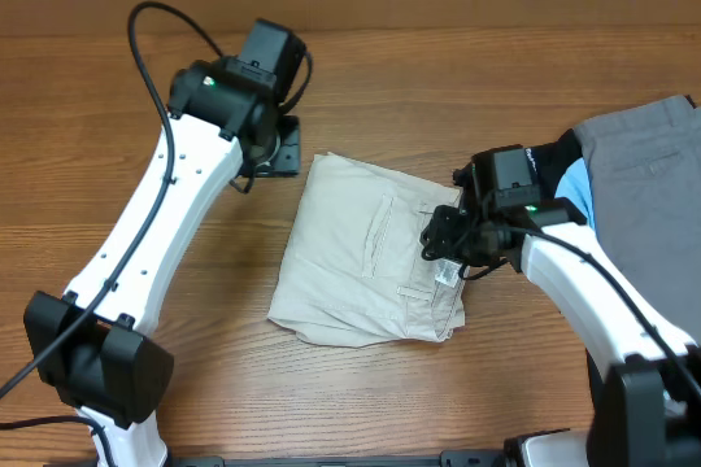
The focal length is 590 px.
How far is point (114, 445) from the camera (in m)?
0.564
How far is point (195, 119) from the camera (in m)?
0.487
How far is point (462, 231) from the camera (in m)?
0.750
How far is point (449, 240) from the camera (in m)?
0.773
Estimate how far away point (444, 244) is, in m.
0.770
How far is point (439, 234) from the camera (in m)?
0.769
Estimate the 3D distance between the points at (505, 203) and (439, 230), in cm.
12.1
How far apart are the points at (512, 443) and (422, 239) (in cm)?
29.7
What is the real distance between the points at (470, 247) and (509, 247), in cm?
12.0
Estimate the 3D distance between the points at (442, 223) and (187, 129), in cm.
40.4
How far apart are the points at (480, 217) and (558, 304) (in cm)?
19.0
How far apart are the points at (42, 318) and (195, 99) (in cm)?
21.0
